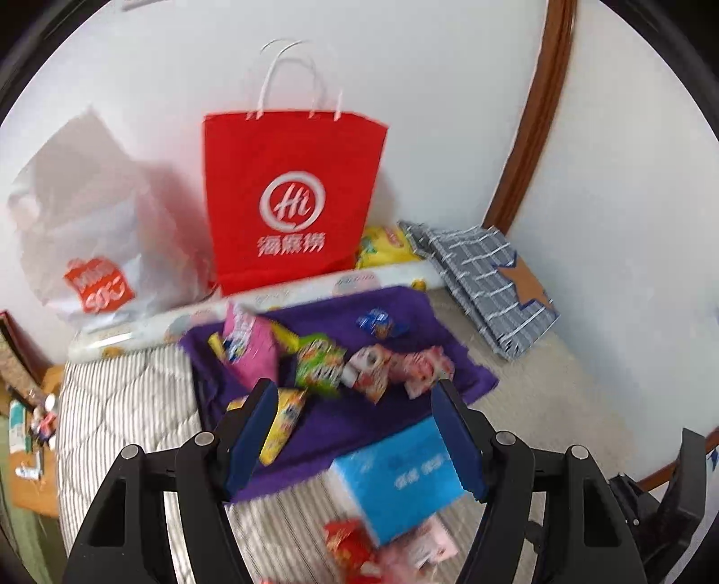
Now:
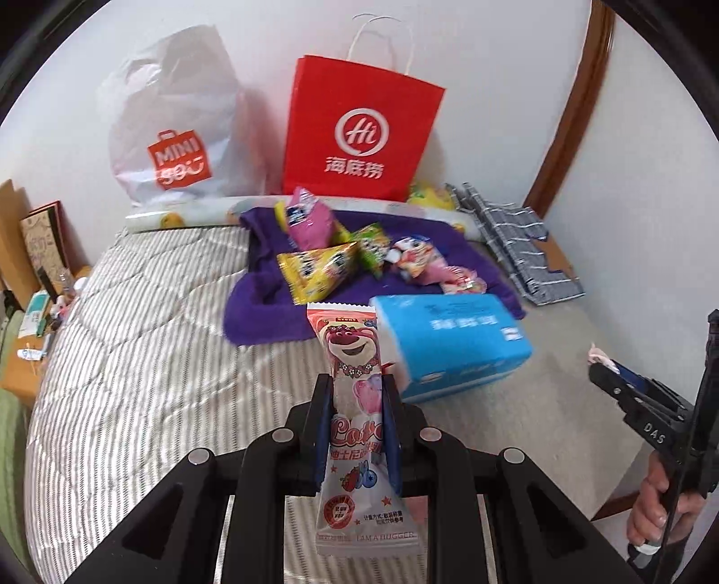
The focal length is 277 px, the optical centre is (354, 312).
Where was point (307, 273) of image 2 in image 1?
hidden
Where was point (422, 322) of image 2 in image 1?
[386, 486]
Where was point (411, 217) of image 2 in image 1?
[364, 292]
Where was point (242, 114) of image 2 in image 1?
[149, 215]
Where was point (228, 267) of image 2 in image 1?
[183, 409]
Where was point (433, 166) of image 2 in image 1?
[383, 203]
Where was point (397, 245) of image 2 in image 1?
[351, 362]
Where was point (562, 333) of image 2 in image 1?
[538, 384]
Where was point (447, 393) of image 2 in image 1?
hidden
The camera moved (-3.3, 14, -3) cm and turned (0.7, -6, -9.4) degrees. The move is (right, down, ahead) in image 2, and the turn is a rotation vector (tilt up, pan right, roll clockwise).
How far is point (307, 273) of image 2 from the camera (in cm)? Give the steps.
Same point in image 1: hidden, so can't triangulate
Depth by eye ≈ 27.8 cm
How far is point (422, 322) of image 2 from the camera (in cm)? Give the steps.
Same point in image 1: (386, 486)
Lens distortion: too large to triangulate
Depth by eye ≈ 22.1 cm
